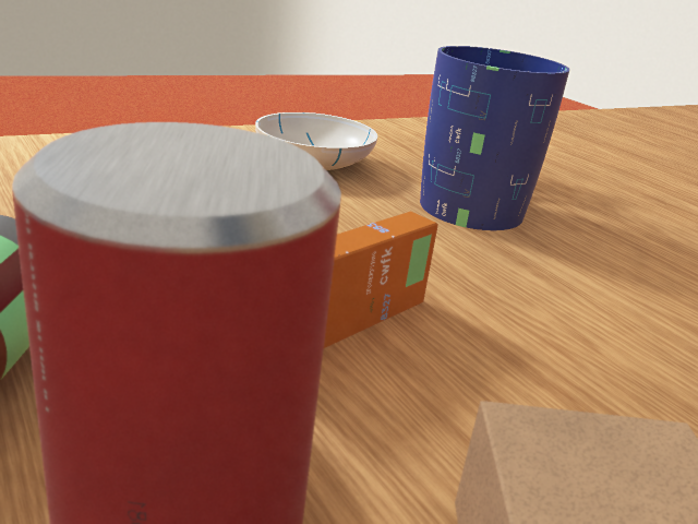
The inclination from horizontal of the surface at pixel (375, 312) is 90°.
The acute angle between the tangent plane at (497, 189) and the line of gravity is 4°.
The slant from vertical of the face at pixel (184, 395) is 0°.
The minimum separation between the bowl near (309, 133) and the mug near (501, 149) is 2 inches.
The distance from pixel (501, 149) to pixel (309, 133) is 8 inches.
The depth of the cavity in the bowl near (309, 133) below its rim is 1 inch.
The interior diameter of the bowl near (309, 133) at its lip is 4 inches.
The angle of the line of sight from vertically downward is 64°.
